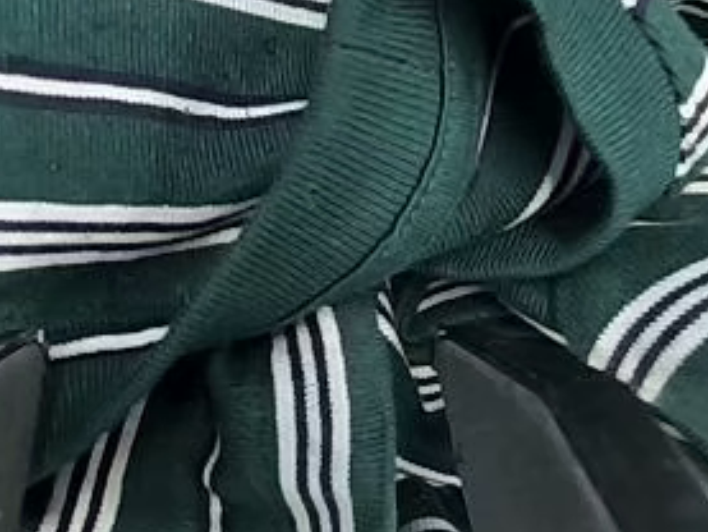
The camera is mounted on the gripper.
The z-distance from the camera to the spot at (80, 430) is ten centimetres.
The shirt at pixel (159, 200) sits eleven centimetres from the camera.
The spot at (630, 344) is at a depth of eleven centimetres.
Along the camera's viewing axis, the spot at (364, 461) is ten centimetres out.
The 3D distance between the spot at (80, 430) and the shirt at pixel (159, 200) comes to three centimetres.
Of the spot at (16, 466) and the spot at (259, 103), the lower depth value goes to the spot at (16, 466).
